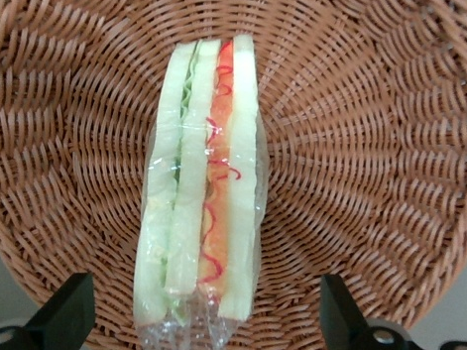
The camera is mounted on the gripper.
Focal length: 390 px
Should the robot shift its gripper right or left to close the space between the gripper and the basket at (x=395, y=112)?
Right.
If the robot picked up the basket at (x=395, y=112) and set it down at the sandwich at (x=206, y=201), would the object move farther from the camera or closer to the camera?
Closer.
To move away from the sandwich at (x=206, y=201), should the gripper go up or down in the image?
Down.
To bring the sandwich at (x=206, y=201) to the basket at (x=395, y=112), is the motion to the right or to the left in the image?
Right.
